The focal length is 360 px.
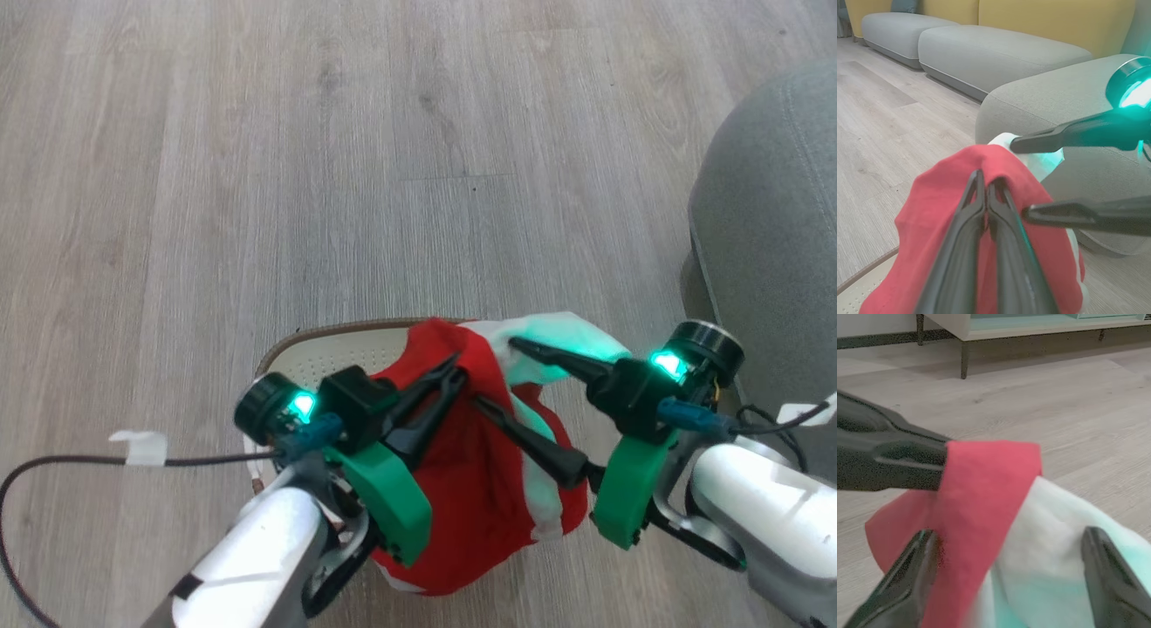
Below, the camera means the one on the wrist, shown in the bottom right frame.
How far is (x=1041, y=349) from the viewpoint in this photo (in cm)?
175.5

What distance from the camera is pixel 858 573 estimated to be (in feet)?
2.240

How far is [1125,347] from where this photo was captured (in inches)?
77.89

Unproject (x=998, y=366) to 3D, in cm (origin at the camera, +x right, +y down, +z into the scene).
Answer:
(1.9, -42.9, 152.2)

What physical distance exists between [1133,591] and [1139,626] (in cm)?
1.1

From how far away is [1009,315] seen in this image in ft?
4.753

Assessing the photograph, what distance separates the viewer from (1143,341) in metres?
2.125

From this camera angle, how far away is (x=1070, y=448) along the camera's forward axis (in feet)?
3.663

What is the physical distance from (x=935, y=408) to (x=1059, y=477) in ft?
1.541

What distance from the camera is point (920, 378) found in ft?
4.389

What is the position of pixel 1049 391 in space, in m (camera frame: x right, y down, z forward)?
(0.214, -0.302, 1.399)

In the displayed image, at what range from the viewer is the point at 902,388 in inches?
49.54

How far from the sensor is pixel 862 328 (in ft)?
4.841

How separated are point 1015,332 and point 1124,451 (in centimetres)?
59.3

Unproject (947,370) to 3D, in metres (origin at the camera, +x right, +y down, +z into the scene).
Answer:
(-0.179, -0.382, 1.418)

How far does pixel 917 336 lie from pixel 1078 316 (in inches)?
27.11

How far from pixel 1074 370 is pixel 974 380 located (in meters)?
0.493
